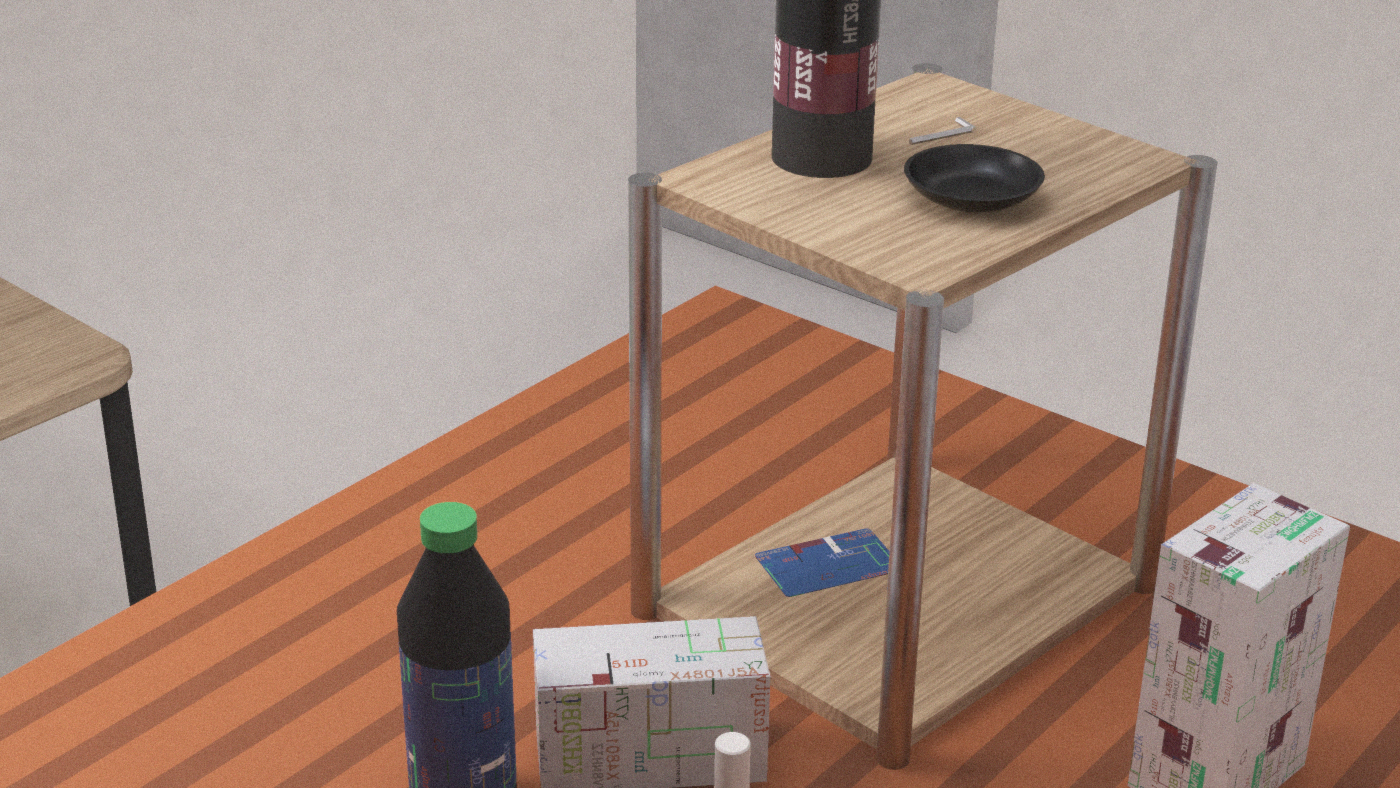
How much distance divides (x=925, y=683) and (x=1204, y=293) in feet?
6.62

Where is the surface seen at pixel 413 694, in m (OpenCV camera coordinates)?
(-0.156, 0.164, 1.176)

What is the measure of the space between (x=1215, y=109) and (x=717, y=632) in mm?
2822

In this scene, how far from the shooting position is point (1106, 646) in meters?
1.38

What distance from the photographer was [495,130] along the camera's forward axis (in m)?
3.73

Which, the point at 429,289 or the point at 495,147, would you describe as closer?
the point at 429,289

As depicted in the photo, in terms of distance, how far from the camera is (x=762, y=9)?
3091mm

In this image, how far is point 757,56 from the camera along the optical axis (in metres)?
3.13

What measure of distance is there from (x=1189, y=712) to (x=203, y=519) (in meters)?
1.70

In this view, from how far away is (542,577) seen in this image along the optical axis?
4.715 feet

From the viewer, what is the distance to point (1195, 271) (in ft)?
4.30

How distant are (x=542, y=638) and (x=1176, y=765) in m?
0.37

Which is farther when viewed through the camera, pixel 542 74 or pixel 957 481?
pixel 542 74

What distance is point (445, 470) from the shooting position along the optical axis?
5.096ft

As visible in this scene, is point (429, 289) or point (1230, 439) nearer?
point (1230, 439)

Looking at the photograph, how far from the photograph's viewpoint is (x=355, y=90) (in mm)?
3881

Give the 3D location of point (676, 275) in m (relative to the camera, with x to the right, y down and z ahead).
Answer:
(-0.035, -0.178, 3.248)
